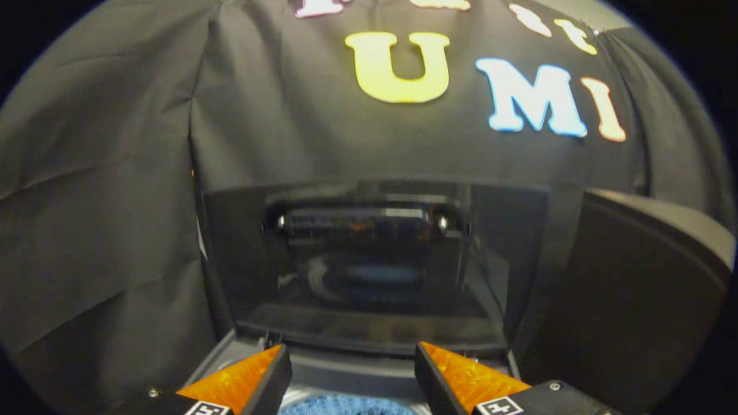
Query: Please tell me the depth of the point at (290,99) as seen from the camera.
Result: 68.3 centimeters
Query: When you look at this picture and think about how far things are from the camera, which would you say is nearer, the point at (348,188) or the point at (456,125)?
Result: The point at (348,188)
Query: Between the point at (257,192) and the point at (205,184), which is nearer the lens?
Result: The point at (257,192)
